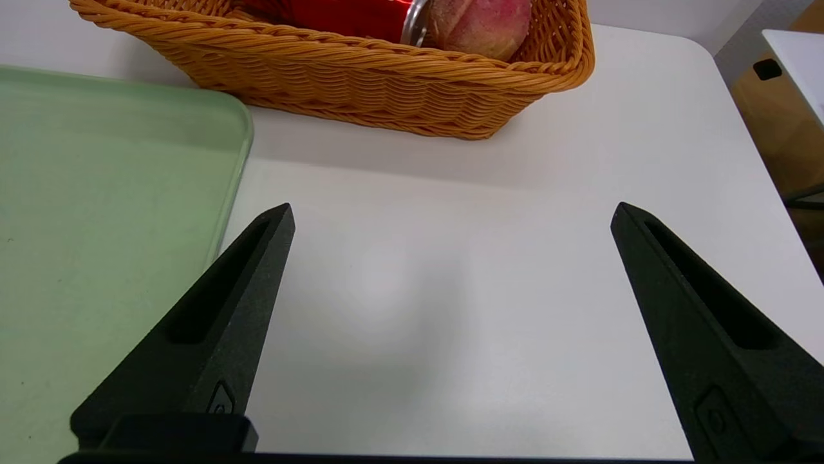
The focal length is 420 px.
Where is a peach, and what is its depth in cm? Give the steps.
Position in the image: (476, 26)
Edge pixels: (429, 30), (527, 30)
Size in pixels = 527 - 429 = 98 px
True size ≈ 6.9 cm
Distance = focal length × true size / size in pixels = 420 × 6.9 / 98 = 29.6 cm
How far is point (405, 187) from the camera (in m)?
0.296
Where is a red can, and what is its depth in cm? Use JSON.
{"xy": [390, 20], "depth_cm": 29.8}
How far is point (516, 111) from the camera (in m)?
0.277
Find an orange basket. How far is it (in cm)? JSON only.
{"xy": [376, 82], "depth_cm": 26.1}
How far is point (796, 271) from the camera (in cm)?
30.1
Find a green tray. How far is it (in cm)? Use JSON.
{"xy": [124, 152], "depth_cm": 27.9}
